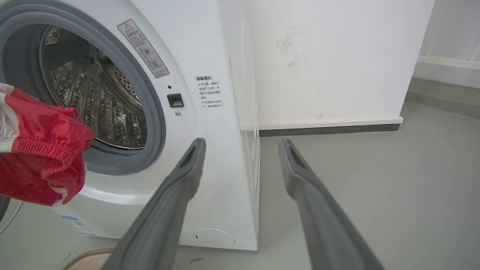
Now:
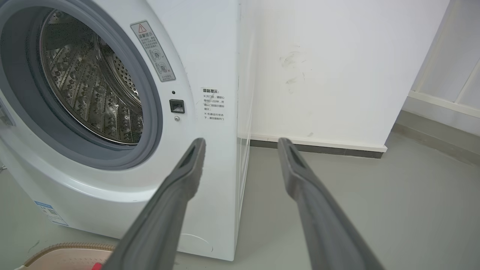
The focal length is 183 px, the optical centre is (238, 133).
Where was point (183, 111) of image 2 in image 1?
[182, 105]
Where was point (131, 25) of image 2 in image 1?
[118, 26]
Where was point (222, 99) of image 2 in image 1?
[217, 84]
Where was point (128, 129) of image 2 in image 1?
[138, 136]
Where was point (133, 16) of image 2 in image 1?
[118, 16]
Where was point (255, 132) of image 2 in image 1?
[263, 122]
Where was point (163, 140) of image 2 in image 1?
[168, 138]
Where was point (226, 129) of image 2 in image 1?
[226, 115]
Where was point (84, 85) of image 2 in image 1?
[91, 99]
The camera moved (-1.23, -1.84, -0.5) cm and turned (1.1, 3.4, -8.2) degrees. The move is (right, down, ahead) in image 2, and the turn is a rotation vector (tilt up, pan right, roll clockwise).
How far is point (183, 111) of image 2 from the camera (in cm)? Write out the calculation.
In image 1: (182, 105)
Lens distortion: small
With the camera's turn undone = (182, 105) rotated by (-1.1, -3.4, 8.2) degrees = (175, 99)
Parallax in y = 99 - 111 = -12 px
Pixels from centre = 99 - 133 = -34 px
Depth = (focal length × move down - pixels from centre × move ahead) / parallax = (183 × (-1.84) - (-34) × (-0.5)) / (-12) = (-336.72 - 17) / (-12) = -353.72 / (-12) = 29.5 cm
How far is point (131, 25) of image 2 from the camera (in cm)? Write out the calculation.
In image 1: (118, 26)
Lens distortion: small
With the camera's turn undone = (118, 26) rotated by (-1.1, -3.4, 8.2) degrees = (120, 9)
Parallax in y = 9 - 25 = -16 px
Pixels from centre = 9 - 133 = -124 px
Depth = (focal length × move down - pixels from centre × move ahead) / parallax = (183 × (-1.84) - (-124) × (-0.5)) / (-16) = (-336.72 - 62) / (-16) = -398.72 / (-16) = 24.9 cm
